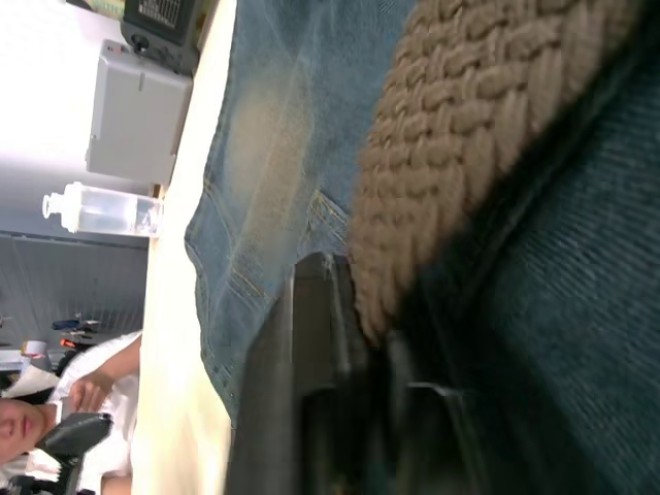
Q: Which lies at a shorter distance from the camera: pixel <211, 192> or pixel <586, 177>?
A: Pixel <586, 177>
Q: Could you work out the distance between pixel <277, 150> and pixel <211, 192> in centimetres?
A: 15.8 centimeters
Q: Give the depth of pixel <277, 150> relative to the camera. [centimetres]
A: 22.6 centimeters
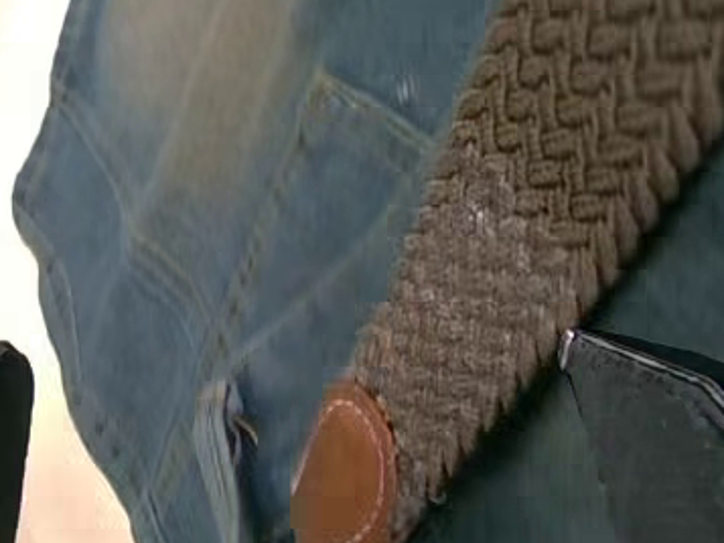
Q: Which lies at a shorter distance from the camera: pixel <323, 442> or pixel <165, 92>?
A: Pixel <323, 442>
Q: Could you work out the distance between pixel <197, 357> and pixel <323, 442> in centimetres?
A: 8.5 centimeters
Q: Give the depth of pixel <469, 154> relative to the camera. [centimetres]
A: 12.0 centimeters
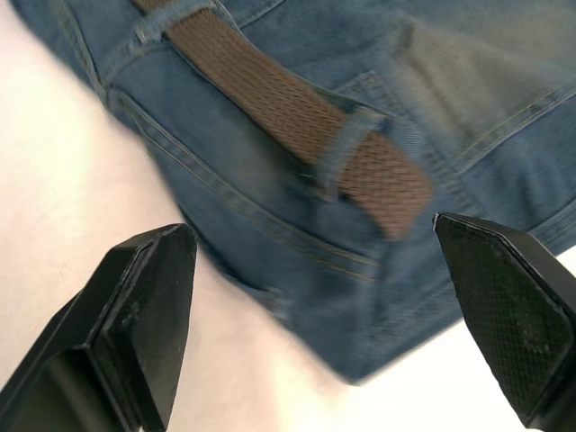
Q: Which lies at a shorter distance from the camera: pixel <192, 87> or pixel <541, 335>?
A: Pixel <541, 335>
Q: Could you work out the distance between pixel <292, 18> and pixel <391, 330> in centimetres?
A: 17.8 centimeters
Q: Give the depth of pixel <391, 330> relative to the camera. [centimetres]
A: 17.2 centimeters
